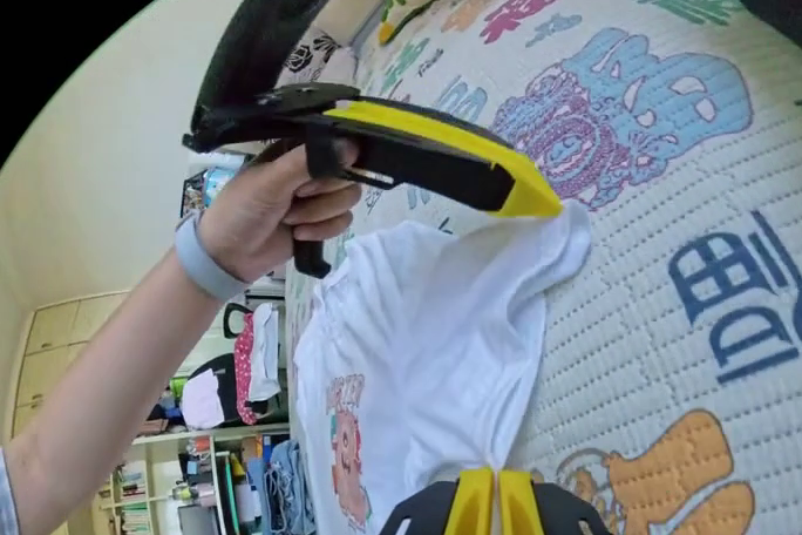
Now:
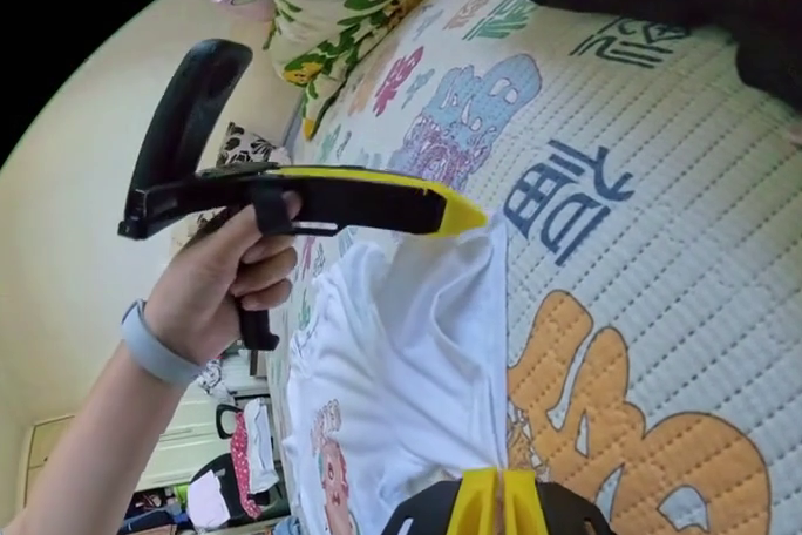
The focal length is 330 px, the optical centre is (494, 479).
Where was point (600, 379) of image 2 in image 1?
[716, 525]
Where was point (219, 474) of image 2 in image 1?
[219, 374]
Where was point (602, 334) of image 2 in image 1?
[735, 486]
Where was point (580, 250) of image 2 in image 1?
[750, 382]
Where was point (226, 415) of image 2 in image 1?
[235, 315]
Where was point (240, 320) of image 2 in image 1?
moved
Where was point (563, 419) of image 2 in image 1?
out of view
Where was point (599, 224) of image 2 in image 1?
[781, 365]
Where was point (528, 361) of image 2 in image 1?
[646, 464]
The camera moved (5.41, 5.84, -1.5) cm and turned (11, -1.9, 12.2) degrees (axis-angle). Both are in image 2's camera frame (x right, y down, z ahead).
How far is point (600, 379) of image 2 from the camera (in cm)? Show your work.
Match in image 1: (716, 525)
Lens distortion: too large to triangulate
Depth by eye ≈ 12.1 cm
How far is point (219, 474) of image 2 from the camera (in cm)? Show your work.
Match in image 1: (219, 374)
Lens distortion: too large to triangulate
Depth by eye ≈ 151.5 cm
